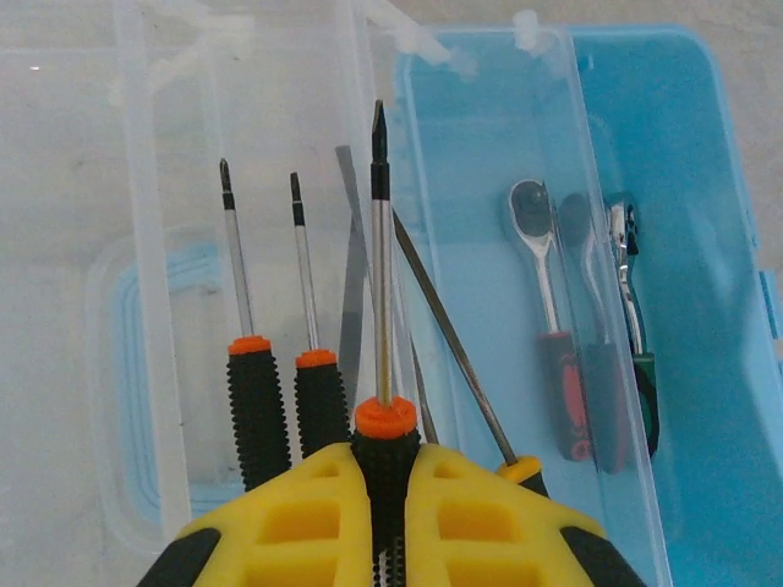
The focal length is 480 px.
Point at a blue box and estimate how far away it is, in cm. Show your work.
Location: (697, 232)
Endpoints: (642, 314), (762, 291)
Apparent size = sqrt((762 - 642)^2 + (314 - 291)^2) = 122 px
True size ≈ 6.2 cm
Distance from the camera = focal length * true size / apparent size = 480 * 6.2 / 122 = 24.4 cm
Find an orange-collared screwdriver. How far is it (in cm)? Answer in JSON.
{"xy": [381, 281], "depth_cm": 8.5}
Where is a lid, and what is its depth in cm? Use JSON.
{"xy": [74, 159], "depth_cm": 23.2}
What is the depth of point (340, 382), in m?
0.130
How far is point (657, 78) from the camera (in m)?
0.230
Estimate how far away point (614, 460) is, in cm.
25.2
